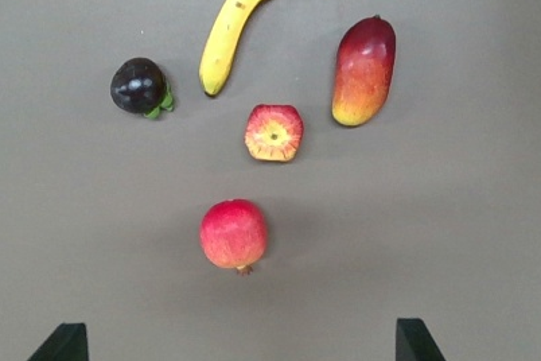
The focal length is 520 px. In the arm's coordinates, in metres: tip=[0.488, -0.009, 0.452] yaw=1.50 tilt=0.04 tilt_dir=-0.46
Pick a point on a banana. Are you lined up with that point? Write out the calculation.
Banana: at (236, 15)
Going straight down, the gripper lands at: (275, 145)
Gap right in the picture ≈ -0.040 m
Gap up in the picture ≈ 0.141 m
Picture right, in the arm's axes = (cos(yaw), sin(yaw)) = (cos(1.50), sin(1.50)) = (0.071, 0.997)
Picture up, in the arm's axes = (-sin(yaw), cos(yaw)) = (-0.997, 0.071)
Move = gap right × picture right + gap up × picture up = -0.040 × (0.071, 0.997) + 0.141 × (-0.997, 0.071) = (-0.143, -0.030) m
Goal = tip + move = (0.488, -0.009) + (-0.143, -0.030) = (0.345, -0.039) m
Distance to move = √((-0.143)² + (-0.030)²) = 0.146 m
Lined up (within 0.02 m)? 0.146 ≥ 0.02, so no
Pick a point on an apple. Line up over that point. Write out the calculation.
Apple: at (275, 135)
Going straight down, the gripper lands at: (275, 145)
Gap right in the picture ≈ -0.001 m
Gap up in the picture ≈ 0.011 m
Picture right, in the arm's axes = (cos(yaw), sin(yaw)) = (cos(1.50), sin(1.50)) = (0.071, 0.997)
Picture up, in the arm's axes = (-sin(yaw), cos(yaw)) = (-0.997, 0.071)
Move = gap right × picture right + gap up × picture up = -0.001 × (0.071, 0.997) + 0.011 × (-0.997, 0.071) = (-0.011, 0.000) m
Goal = tip + move = (0.488, -0.009) + (-0.011, 0.000) = (0.477, -0.009) m
Distance to move = √((-0.011)² + 0.000²) = 0.011 m
Already lined up (within 0.02 m)? 0.011 < 0.02, so yes
